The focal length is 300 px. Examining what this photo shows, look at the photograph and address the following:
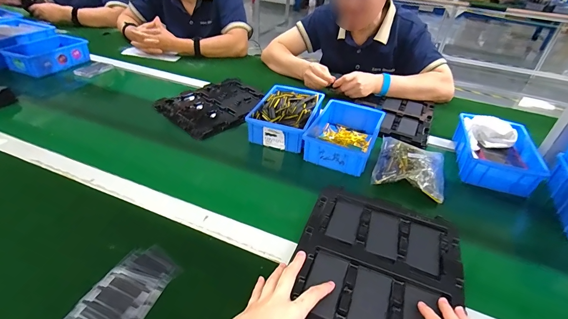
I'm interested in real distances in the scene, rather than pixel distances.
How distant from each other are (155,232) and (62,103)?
706 millimetres

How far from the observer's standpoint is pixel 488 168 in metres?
0.588

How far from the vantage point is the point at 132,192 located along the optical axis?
548 mm

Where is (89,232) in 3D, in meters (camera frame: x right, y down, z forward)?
(-0.296, 0.112, 0.464)

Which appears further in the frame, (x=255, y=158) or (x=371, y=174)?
(x=255, y=158)

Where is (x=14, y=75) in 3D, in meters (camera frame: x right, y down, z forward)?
(-0.767, -0.239, 0.867)

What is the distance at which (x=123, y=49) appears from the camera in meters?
1.129

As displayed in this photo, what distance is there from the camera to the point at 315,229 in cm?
46.3

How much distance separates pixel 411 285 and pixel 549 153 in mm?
497

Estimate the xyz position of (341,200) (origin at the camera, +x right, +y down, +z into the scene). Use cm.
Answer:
(9.9, 7.1, 52.4)

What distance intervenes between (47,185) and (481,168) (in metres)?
0.800

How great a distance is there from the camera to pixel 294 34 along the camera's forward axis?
3.436ft

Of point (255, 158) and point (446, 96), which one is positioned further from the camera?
point (446, 96)

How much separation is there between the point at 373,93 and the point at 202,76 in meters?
0.552

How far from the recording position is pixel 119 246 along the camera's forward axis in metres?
0.449

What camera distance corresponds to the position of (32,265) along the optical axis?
43.1 centimetres

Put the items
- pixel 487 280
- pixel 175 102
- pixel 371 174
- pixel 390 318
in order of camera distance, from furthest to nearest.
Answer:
1. pixel 175 102
2. pixel 487 280
3. pixel 371 174
4. pixel 390 318

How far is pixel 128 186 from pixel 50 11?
47.33 inches

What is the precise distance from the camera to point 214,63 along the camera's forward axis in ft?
3.604

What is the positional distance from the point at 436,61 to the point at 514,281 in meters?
0.616

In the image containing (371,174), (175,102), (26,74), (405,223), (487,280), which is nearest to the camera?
(405,223)

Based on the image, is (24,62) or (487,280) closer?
(487,280)

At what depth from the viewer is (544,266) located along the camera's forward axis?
1.854 feet
